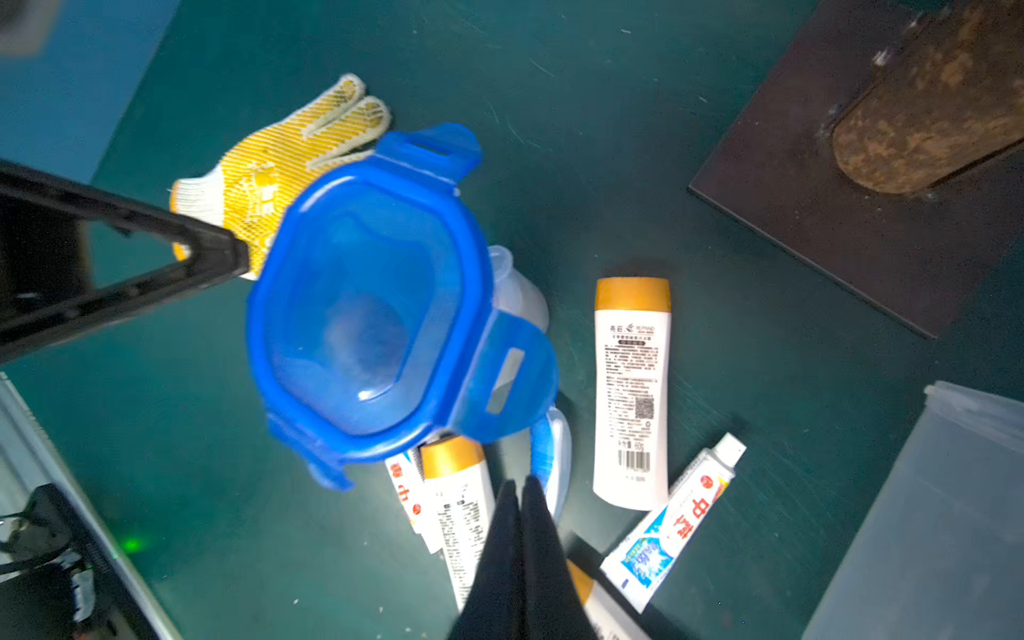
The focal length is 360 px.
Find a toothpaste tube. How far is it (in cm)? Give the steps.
Pixel: (638, 565)
Edges: (619, 590), (728, 433)
Size in pixels = √((728 - 619)² + (590 - 433)²) = 191 px
Real size ≈ 10.5 cm
Depth = focal length × real size / size in pixels = 360 × 10.5 / 191 = 19.8 cm
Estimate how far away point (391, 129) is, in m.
0.29
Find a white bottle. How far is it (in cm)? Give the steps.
Pixel: (634, 305)
Edges: (596, 393), (666, 394)
Size in pixels = √((666 - 596)² + (394 - 393)²) = 70 px
Real size ≈ 3.8 cm
Depth = focal length × real size / size in pixels = 360 × 3.8 / 70 = 19.5 cm
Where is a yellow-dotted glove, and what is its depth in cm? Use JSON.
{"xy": [243, 196], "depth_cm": 31.7}
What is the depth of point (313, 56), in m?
0.33
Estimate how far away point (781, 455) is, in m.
0.20
